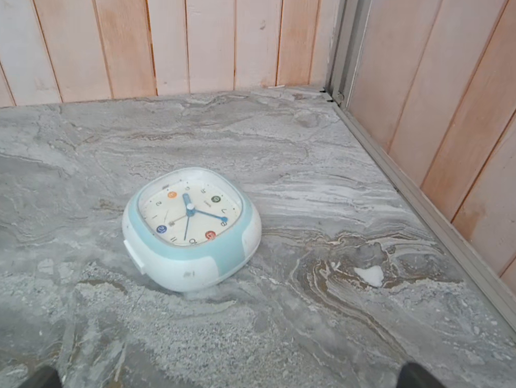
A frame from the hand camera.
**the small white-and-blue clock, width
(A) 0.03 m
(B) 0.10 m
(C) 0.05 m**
B

